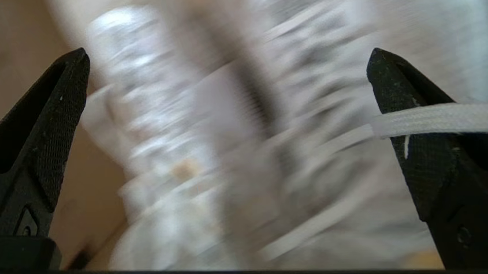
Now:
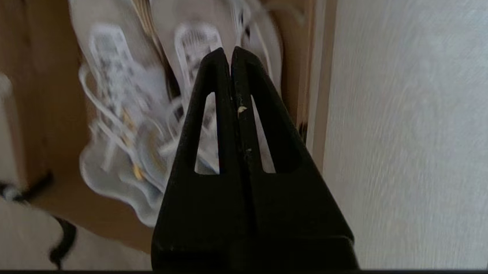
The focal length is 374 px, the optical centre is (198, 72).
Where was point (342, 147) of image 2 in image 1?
out of view
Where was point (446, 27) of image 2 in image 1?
out of view
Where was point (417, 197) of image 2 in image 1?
out of view
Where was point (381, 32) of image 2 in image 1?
out of view
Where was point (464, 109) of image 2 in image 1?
out of view
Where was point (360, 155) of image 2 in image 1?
out of view
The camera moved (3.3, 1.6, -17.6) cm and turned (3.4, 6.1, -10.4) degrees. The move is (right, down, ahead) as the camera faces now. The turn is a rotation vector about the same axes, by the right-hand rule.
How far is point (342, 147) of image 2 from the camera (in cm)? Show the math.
In image 1: out of view, so can't triangulate
Depth by eye ≈ 38.9 cm
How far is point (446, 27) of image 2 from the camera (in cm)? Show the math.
In image 1: out of view, so can't triangulate
Depth by eye ≈ 31.6 cm
